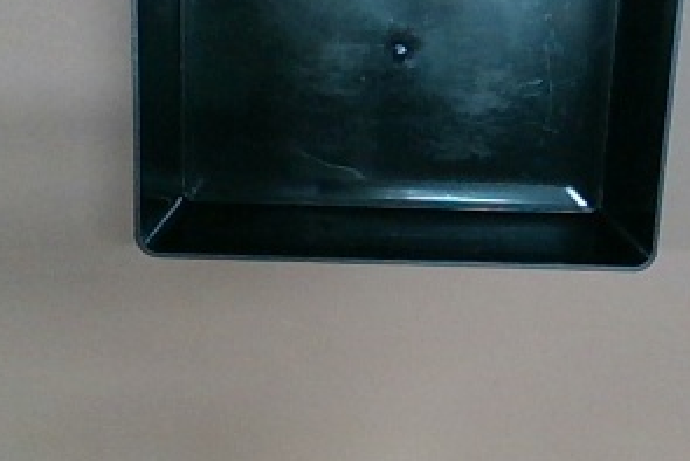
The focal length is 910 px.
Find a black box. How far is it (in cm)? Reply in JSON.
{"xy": [153, 57], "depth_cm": 57.6}
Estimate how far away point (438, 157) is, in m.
0.644
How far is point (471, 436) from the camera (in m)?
0.692
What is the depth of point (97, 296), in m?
0.660
